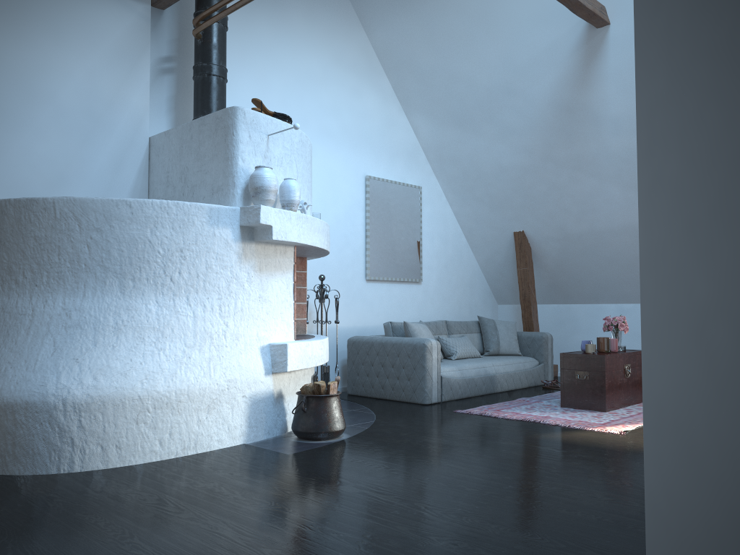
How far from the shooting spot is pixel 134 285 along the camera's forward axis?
4.00 m

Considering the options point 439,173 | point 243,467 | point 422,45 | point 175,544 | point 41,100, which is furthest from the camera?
point 439,173

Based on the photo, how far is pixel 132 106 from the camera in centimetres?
515

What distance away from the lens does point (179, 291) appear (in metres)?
4.11

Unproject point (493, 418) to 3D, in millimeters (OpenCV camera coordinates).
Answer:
(1001, 1148, 5208)

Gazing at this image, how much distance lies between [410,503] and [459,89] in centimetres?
535

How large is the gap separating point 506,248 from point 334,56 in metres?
3.28

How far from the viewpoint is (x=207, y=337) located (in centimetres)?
414

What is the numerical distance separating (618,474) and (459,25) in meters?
4.93

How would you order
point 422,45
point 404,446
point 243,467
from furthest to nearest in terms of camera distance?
point 422,45, point 404,446, point 243,467

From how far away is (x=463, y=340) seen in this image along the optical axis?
23.4 feet

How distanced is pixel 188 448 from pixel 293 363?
0.94 meters

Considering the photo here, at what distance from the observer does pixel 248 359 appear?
435 centimetres

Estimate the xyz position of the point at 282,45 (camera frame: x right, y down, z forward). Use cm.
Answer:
(-89, -236, 652)

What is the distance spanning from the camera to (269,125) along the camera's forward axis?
15.3ft

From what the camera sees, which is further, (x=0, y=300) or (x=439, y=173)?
(x=439, y=173)

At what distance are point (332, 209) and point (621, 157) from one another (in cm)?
307

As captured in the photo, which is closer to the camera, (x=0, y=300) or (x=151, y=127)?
(x=0, y=300)

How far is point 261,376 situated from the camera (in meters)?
4.43

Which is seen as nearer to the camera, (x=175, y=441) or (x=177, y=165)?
(x=175, y=441)

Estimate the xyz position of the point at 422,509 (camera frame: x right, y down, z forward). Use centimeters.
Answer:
(23, 103, 286)

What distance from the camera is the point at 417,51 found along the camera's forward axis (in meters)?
7.18

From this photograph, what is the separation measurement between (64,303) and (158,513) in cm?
167
